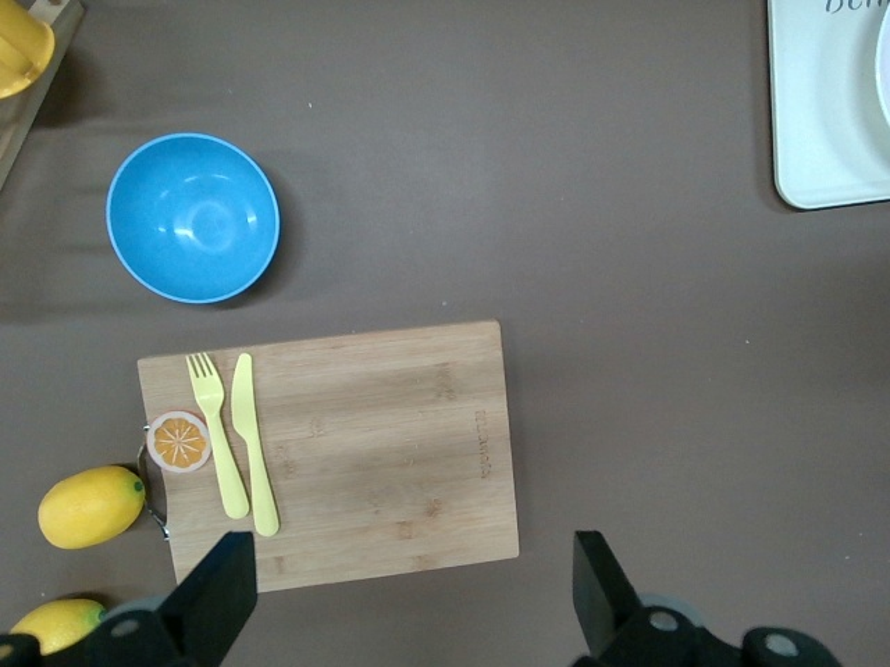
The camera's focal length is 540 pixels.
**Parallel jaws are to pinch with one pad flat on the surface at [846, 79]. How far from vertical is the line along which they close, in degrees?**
around 1°

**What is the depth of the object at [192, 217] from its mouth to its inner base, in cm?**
around 4.2 cm

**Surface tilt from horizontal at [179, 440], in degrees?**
around 1°

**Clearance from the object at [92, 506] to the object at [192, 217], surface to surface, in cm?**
around 15.9 cm

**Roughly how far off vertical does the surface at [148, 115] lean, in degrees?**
around 90°

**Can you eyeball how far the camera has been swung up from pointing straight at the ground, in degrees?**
around 8°

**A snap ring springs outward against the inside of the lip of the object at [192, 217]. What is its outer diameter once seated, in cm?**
around 12.4 cm

